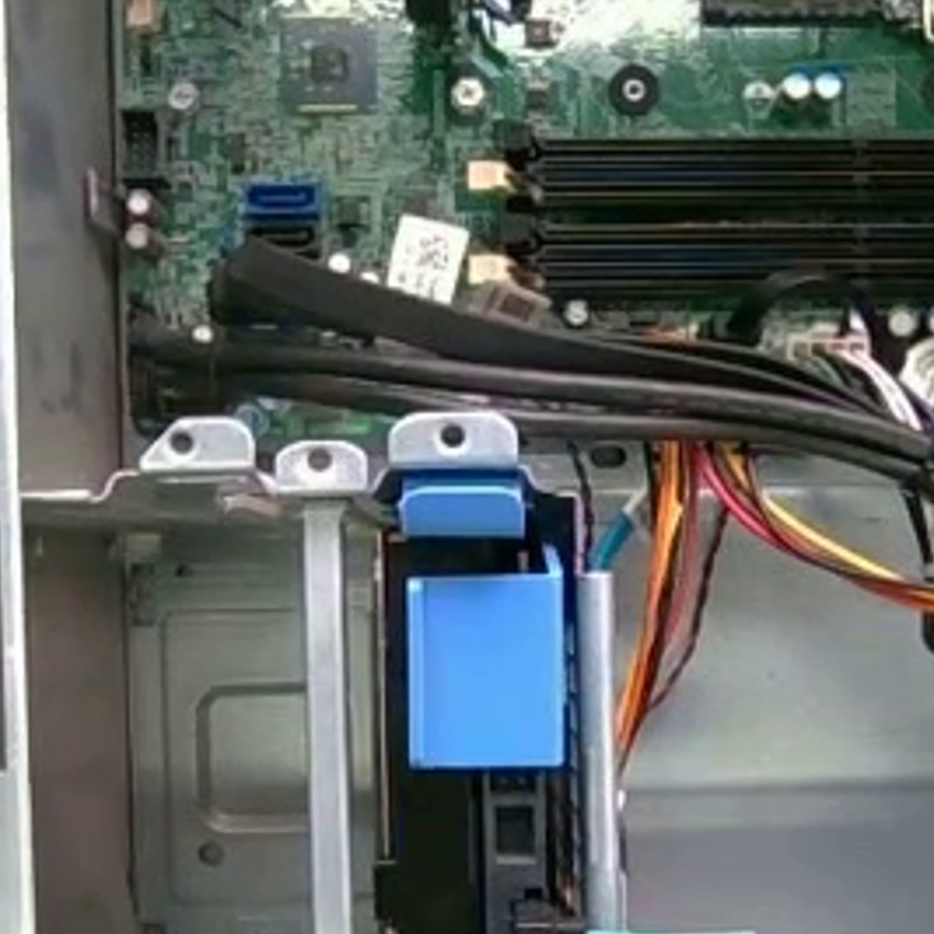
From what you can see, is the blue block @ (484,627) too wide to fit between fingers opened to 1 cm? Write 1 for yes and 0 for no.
1

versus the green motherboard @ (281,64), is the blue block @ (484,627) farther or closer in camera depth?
Closer

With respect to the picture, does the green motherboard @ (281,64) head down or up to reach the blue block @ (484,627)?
Down

